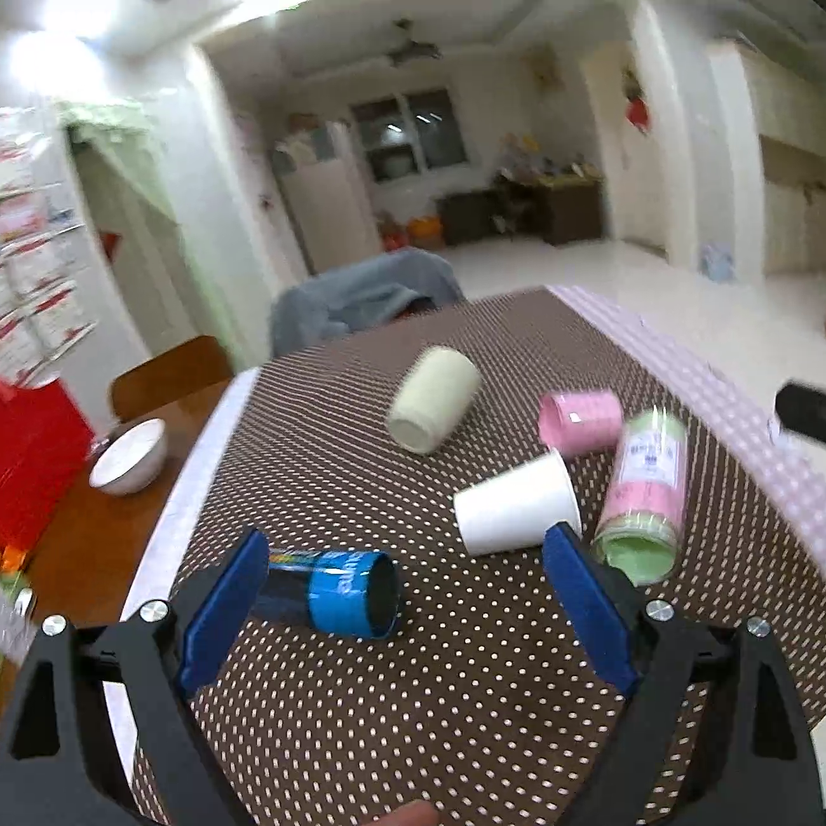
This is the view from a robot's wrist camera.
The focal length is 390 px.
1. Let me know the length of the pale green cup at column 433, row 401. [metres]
approximately 0.122 metres
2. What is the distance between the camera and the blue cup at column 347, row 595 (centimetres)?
approximately 23.6 centimetres
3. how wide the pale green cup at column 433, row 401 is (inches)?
approximately 3.0 inches
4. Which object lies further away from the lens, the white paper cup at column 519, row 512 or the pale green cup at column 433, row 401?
the pale green cup
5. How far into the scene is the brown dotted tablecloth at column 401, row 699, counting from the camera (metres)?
approximately 0.219 metres
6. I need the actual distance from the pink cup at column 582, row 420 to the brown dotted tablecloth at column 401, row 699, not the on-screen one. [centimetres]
approximately 27.0 centimetres
